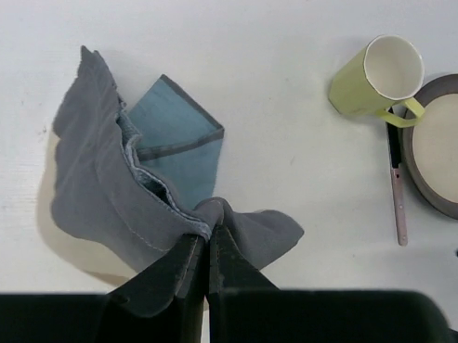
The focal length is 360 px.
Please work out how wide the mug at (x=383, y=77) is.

9.5 centimetres

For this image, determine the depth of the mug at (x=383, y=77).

44.7 centimetres

